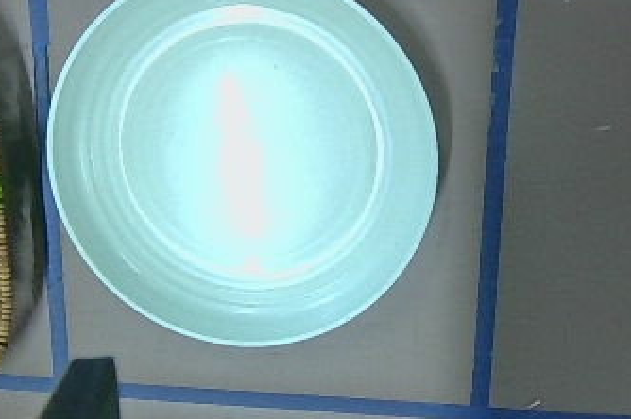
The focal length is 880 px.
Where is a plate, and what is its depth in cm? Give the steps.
Pixel: (242, 148)
Edges: (48, 152), (437, 152)
Size in the image = 437 - 48 = 389 px
Actual size ~ 19.7 cm
Distance from the camera = focal length * actual size / size in the image = 880 * 19.7 / 389 = 44.6 cm
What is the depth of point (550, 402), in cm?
48.2
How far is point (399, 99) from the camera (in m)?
0.432
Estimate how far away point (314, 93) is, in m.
0.445
